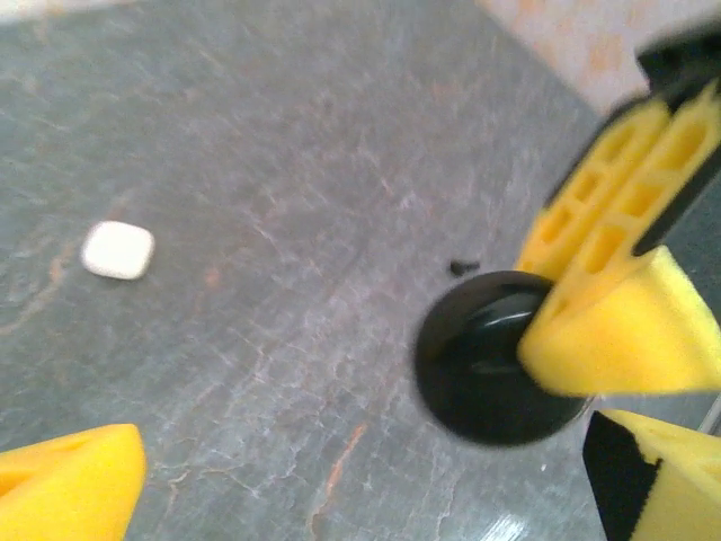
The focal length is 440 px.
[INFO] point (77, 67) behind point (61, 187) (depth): 62 mm.
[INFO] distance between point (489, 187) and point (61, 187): 410 mm.
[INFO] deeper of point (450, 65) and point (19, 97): Point (450, 65).
